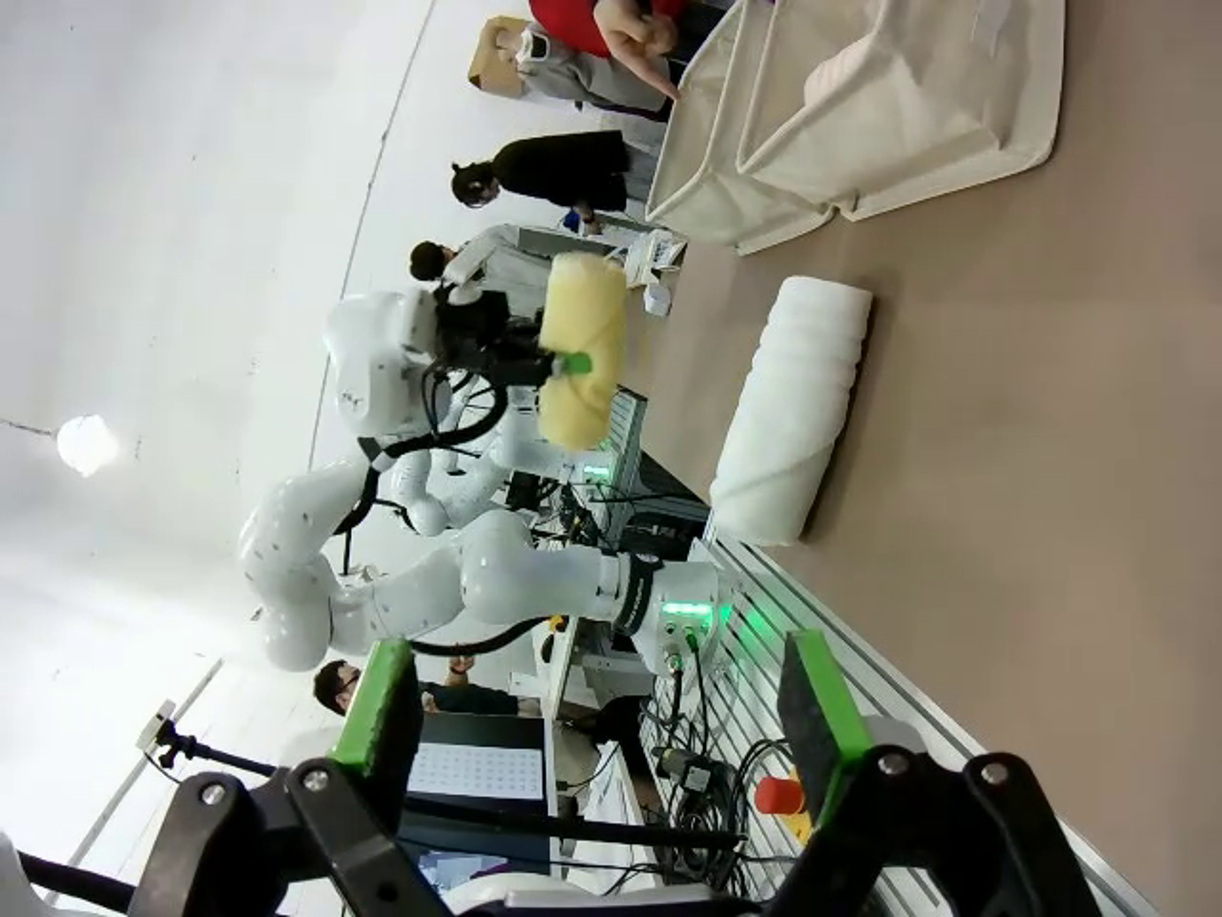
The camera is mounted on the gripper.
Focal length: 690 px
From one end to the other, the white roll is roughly 21.1 cm.
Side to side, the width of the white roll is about 8.4 cm.
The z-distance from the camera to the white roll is 51.0 cm.
